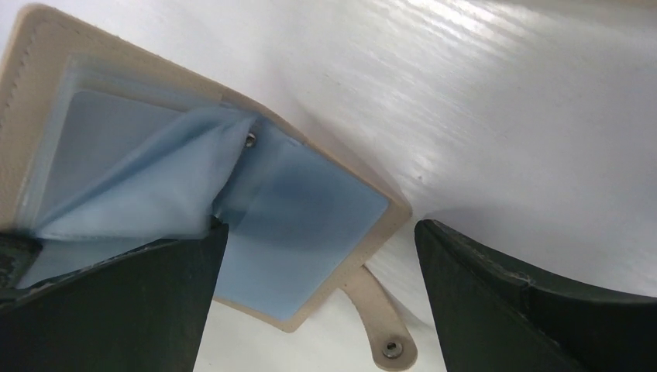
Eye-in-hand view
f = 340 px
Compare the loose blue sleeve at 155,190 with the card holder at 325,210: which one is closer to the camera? The loose blue sleeve
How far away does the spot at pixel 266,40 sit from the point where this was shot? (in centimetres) 16.3 centimetres
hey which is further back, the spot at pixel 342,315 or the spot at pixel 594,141 The spot at pixel 342,315
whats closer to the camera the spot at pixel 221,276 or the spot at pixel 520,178 The spot at pixel 520,178
